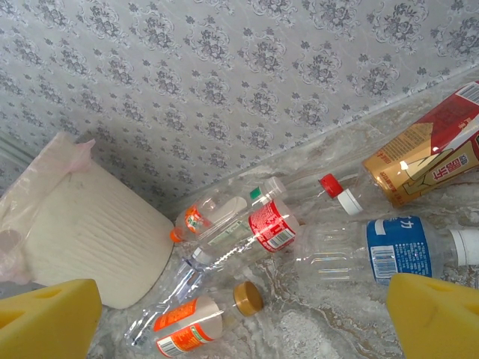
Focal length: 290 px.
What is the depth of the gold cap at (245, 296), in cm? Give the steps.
True size ~ 3.8 cm
Edge pixels: (240, 284), (254, 313)
Size in pixels = sqrt((254 - 240)**2 + (313 - 284)**2) = 32 px
Depth = focal length * true size / size in pixels = 290 * 3.8 / 32 = 34.4 cm
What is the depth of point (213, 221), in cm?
49.7
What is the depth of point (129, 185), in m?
0.791
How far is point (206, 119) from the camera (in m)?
0.567
